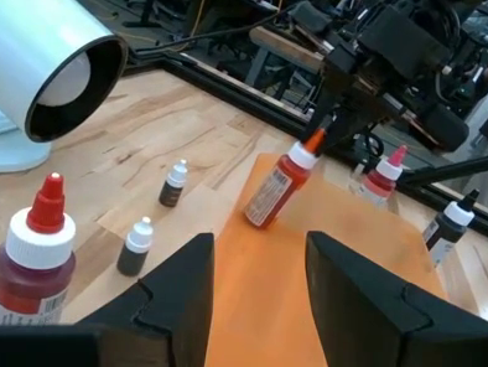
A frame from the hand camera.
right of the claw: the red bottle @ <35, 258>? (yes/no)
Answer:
No
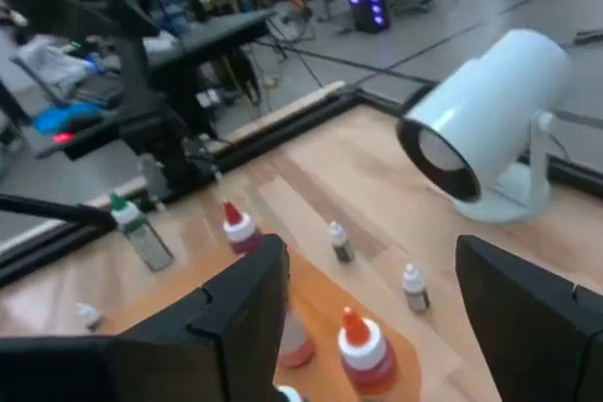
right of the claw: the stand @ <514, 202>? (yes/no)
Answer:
Yes
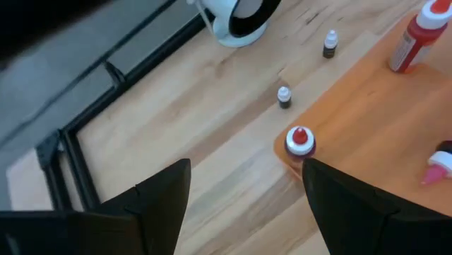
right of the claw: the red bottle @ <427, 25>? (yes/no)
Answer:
Yes
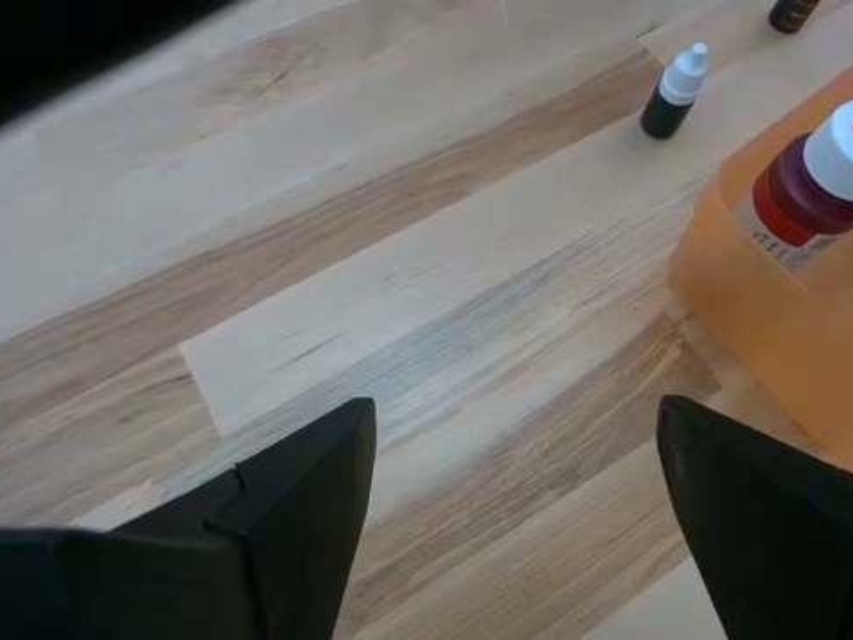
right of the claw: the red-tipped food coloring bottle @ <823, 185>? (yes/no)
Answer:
Yes
